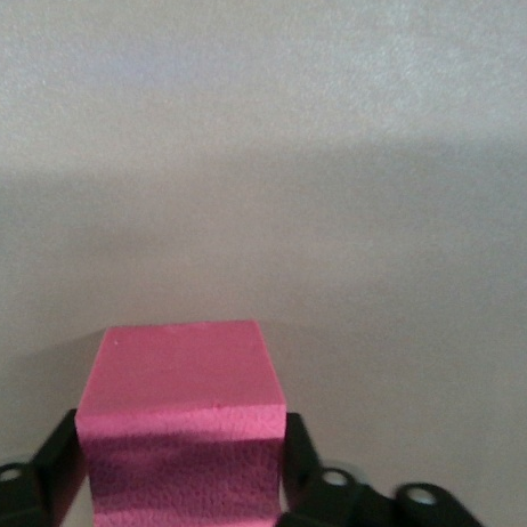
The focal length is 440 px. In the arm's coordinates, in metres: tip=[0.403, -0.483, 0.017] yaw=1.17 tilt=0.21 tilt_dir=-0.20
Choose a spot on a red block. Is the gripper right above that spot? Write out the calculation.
Red block: pixel (183, 439)
Spot straight below the gripper: (184, 444)
Offset right in the picture ~ 0.002 m
Offset up in the picture ~ 0.025 m
Picture right, in the arm's axes = (cos(yaw), sin(yaw)) = (cos(1.17), sin(1.17)) = (0.390, 0.921)
Picture up, in the arm's axes = (-sin(yaw), cos(yaw)) = (-0.921, 0.390)
Move = offset right * picture right + offset up * picture up = 0.002 * (0.390, 0.921) + 0.025 * (-0.921, 0.390) = (-0.022, 0.012) m
Target = tip + move = (0.403, -0.483) + (-0.022, 0.012) = (0.381, -0.471) m
Length of the move = sqrt((-0.022)**2 + 0.012**2) = 0.025 m
Lined up (within 0.02 m)? 0.025 >= 0.02, so no
